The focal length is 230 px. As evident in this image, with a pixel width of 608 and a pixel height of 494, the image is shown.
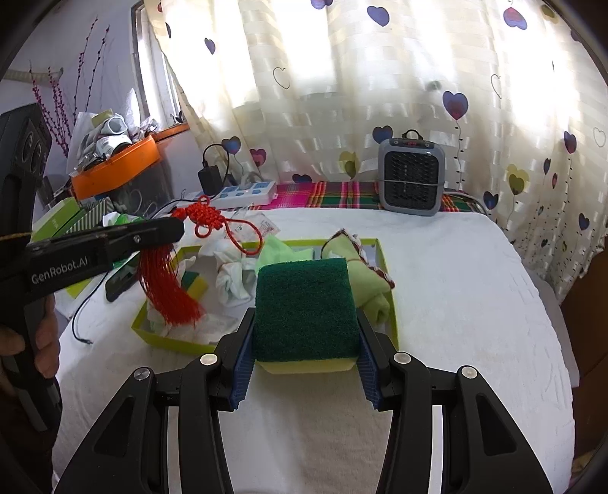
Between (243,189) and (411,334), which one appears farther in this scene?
(243,189)

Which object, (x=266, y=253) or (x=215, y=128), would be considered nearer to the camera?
(x=266, y=253)

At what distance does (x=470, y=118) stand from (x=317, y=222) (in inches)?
16.08

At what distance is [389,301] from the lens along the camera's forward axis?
201 mm

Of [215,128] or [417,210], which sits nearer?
[417,210]

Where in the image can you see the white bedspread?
(475,304)

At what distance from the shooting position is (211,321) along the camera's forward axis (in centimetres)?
21.6

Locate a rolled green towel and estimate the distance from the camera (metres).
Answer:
(367, 285), 0.193 metres

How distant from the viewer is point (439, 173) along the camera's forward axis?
0.32 m

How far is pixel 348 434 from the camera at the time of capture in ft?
0.47

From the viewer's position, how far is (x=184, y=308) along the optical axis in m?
0.17

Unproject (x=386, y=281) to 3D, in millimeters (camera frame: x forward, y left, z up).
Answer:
(190, -72, -22)

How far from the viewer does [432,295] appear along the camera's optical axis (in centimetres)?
23.6

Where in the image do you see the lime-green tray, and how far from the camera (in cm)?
[380,258], 25.2 cm

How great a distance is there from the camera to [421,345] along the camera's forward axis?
0.631 feet

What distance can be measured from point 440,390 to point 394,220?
34.2cm

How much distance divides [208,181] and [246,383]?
51.2 cm

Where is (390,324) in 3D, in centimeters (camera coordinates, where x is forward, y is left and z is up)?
(19.0, -7.8, -6.2)

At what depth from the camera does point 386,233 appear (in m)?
0.34

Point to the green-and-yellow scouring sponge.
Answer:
(306, 312)

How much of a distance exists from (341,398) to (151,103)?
0.84 meters
